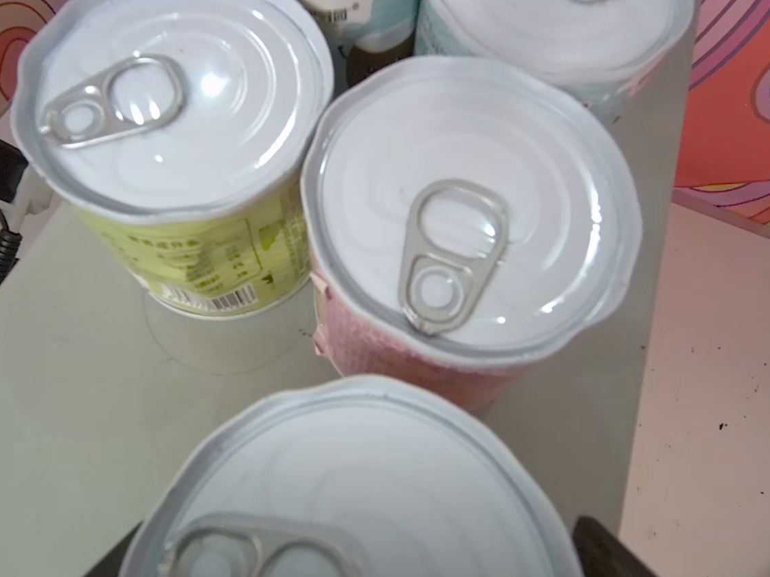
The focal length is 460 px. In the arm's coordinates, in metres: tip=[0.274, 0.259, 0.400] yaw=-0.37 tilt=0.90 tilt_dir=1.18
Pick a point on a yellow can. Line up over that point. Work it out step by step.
Yellow can: pixel (173, 77)
Spot straight below the gripper: (353, 544)
Offset right in the image ≈ -0.044 m
Offset up in the image ≈ 0.097 m
Image right, in the arm's axes = (cos(yaw), sin(yaw)) = (cos(-0.37), sin(-0.37)) = (0.932, -0.362)
Image up, in the arm's axes = (-sin(yaw), cos(yaw)) = (0.362, 0.932)
Move = offset right × image right + offset up × image up = -0.044 × (0.932, -0.362) + 0.097 × (0.362, 0.932) = (-0.006, 0.106) m
New position = tip + move = (0.274, 0.259) + (-0.006, 0.106) = (0.268, 0.365) m
Distance to move = √((-0.006)² + 0.106²) = 0.106 m
Lined up before the move (within 0.02 m)? 0.106 ≥ 0.02, so no
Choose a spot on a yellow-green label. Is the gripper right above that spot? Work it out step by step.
Yellow-green label: pixel (223, 265)
Spot straight below the gripper: (353, 544)
Offset right in the image ≈ -0.036 m
Offset up in the image ≈ 0.064 m
Image right, in the arm's axes = (cos(yaw), sin(yaw)) = (cos(-0.37), sin(-0.37)) = (0.932, -0.362)
Image up, in the arm's axes = (-sin(yaw), cos(yaw)) = (0.362, 0.932)
Move = offset right × image right + offset up × image up = -0.036 × (0.932, -0.362) + 0.064 × (0.362, 0.932) = (-0.010, 0.073) m
New position = tip + move = (0.274, 0.259) + (-0.010, 0.073) = (0.264, 0.332) m
Distance to move = √((-0.010)² + 0.073²) = 0.074 m
Lined up (within 0.02 m)? 0.074 ≥ 0.02, so no
